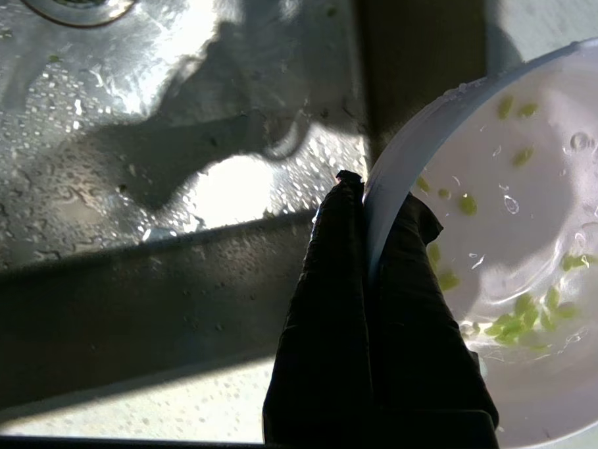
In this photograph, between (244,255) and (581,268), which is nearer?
(581,268)

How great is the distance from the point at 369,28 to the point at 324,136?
11.2cm

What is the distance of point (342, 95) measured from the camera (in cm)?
43.6

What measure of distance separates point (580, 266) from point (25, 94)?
450 mm

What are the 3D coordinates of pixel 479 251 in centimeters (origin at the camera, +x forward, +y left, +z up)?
(16.8, -7.2, -1.1)

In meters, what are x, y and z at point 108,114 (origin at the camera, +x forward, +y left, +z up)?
(0.416, 0.179, 0.104)

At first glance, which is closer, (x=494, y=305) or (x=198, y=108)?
(x=494, y=305)

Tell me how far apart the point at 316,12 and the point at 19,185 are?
33.0 cm

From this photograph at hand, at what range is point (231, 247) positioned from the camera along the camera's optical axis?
0.465 m

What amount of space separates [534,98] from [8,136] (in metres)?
0.440

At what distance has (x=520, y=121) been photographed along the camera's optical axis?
0.150 meters

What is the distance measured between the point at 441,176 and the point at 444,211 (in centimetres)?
1.4

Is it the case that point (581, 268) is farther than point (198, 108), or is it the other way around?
point (198, 108)

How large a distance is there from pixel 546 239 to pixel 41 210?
44.3cm

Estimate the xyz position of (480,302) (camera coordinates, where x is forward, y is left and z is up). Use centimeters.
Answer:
(17.4, -7.5, -3.2)

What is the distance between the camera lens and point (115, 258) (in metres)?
0.456

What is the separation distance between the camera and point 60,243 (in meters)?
0.448

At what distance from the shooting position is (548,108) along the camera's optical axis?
14.7 centimetres

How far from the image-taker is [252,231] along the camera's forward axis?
1.544 ft

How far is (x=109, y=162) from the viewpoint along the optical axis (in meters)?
0.430

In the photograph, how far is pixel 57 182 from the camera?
0.429 meters
